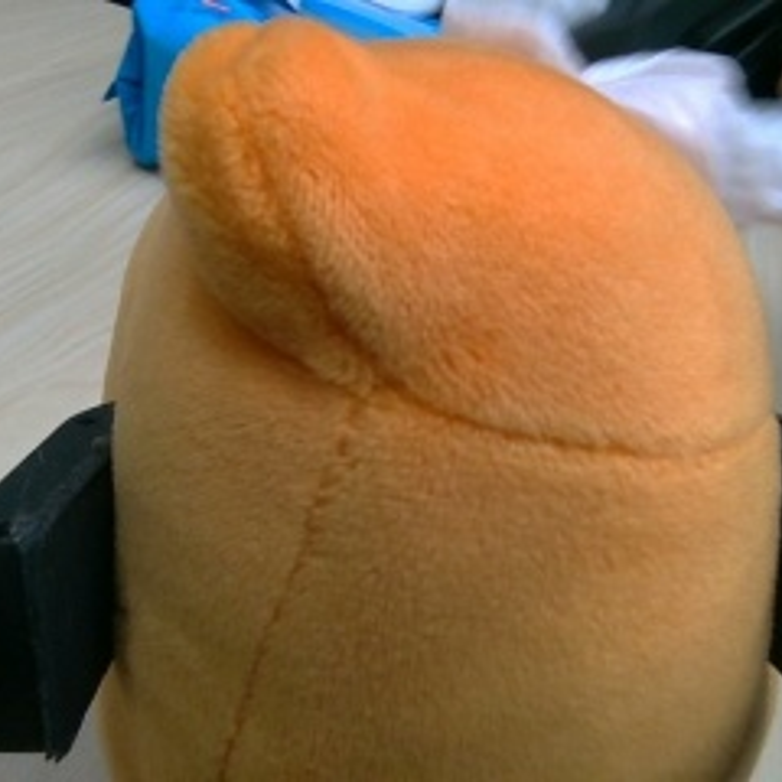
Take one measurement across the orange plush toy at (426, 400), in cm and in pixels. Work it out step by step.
Physical size ≈ 6.6 cm
Opposite edges: (112, 400), (770, 400)
Size in pixels = 770 - 112 = 658 px
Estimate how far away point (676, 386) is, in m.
0.061
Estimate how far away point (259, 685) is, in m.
0.064
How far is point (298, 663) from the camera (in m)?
0.062
